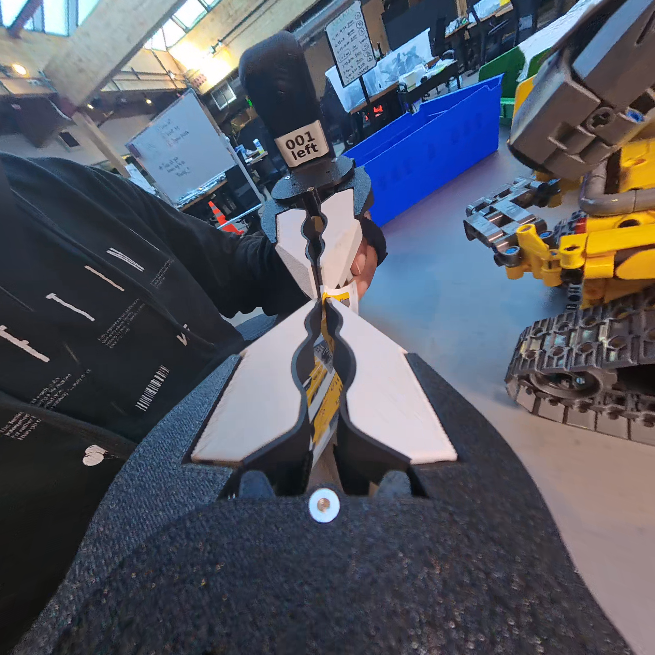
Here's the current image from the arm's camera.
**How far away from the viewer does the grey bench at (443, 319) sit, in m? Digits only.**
0.26

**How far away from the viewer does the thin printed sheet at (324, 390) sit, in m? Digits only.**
0.15

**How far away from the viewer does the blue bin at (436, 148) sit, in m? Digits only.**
0.44

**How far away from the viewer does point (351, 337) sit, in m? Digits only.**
0.10

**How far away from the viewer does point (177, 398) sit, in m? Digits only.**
0.25

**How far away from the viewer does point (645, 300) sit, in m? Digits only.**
0.11

